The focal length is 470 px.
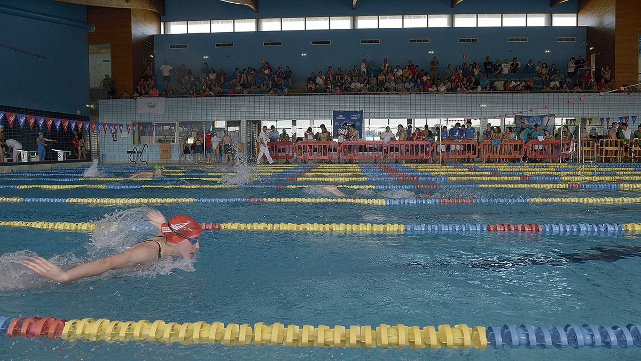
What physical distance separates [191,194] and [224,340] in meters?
5.91

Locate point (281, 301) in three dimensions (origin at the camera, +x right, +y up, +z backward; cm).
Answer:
(-23, -72, -280)

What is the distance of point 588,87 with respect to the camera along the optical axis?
18750 millimetres

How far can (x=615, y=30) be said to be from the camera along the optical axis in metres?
18.6

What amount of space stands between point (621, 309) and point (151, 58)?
73.7ft

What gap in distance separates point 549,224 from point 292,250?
2792mm

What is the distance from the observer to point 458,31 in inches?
816

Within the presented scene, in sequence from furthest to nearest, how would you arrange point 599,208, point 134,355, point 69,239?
1. point 599,208
2. point 69,239
3. point 134,355

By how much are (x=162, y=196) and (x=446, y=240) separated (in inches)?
193

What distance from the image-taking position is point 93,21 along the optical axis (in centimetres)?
2038

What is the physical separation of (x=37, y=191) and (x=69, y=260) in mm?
5522

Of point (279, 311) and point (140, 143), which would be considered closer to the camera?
point (279, 311)

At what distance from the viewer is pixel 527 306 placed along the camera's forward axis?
2682 mm

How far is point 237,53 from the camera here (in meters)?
21.5

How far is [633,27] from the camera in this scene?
1853 cm

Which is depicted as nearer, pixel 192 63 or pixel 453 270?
pixel 453 270

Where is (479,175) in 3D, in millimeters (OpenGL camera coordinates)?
(3678, 123, -10875)

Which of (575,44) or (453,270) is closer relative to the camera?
(453,270)

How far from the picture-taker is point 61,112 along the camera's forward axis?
18078 millimetres

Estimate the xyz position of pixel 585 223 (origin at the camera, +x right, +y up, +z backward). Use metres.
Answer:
(2.82, -0.46, -5.01)

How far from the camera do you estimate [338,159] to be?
55.7 ft

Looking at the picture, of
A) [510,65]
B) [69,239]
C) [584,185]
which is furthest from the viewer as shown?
[510,65]

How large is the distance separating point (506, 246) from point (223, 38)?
64.5 feet
